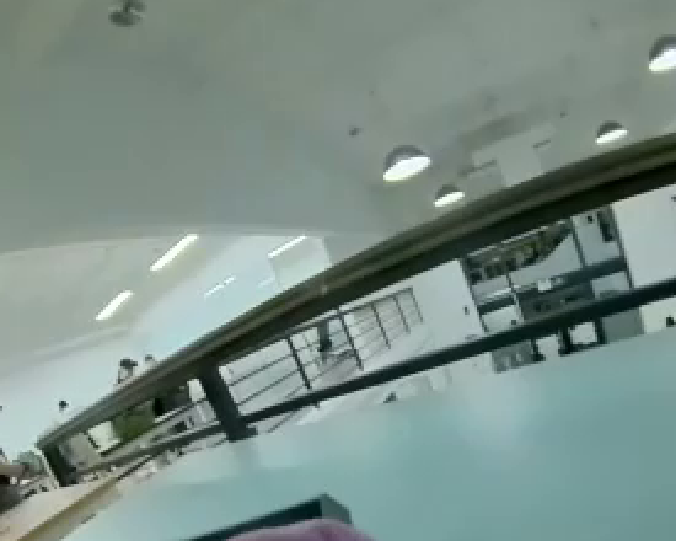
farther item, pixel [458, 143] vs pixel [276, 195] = pixel [458, 143]
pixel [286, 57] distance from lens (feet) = 10.6
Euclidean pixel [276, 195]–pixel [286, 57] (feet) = 4.6
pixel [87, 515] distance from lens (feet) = 3.0
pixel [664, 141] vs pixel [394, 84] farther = pixel [394, 84]
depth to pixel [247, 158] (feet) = 12.3
